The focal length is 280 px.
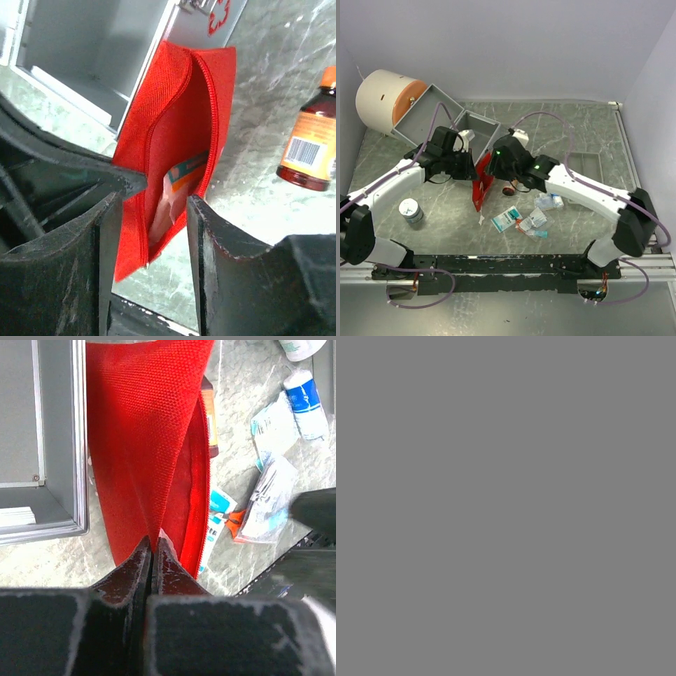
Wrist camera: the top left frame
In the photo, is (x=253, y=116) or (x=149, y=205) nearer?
(x=149, y=205)

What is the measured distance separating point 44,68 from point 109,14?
0.354ft

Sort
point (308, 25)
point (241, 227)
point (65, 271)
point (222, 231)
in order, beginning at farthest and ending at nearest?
point (241, 227) > point (308, 25) > point (222, 231) > point (65, 271)

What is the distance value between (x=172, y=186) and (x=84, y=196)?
0.241 feet

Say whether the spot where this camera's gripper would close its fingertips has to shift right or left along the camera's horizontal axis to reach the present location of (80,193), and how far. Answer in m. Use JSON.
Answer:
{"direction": "left", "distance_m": 0.053}

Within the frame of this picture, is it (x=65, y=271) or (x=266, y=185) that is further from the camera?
(x=266, y=185)

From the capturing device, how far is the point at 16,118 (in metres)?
0.156

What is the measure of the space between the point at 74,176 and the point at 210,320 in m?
0.125

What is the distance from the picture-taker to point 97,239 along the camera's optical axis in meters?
0.090

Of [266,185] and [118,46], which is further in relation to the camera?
[118,46]

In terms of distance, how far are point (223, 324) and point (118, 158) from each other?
14.2 centimetres

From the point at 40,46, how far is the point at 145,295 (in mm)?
342

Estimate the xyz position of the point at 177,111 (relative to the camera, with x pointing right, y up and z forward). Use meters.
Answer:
(0.007, 0.040, 0.197)

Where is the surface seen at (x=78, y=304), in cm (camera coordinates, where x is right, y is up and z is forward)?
(-2.3, -3.4, 6.9)

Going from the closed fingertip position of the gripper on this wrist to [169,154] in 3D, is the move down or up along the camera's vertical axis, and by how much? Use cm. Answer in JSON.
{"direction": "up", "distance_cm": 2.6}

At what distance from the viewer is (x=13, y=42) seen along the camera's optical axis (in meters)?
0.267

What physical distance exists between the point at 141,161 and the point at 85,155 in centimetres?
3.8

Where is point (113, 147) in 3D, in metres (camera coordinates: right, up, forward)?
(-0.075, 0.028, 0.379)

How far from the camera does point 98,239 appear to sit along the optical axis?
9.1 cm

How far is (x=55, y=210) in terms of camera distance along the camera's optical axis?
0.171m

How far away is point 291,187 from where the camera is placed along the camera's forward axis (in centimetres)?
27.4

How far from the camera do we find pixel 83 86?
1.079 ft

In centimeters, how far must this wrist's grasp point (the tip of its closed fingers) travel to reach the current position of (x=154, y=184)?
6.7

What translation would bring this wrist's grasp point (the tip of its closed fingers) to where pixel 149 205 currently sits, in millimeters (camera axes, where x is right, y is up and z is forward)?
(-10, -14, 68)

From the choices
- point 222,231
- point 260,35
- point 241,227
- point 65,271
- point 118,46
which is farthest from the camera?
point 118,46

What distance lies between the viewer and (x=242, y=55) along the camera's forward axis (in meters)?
0.279

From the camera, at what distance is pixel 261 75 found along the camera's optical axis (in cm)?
27.3
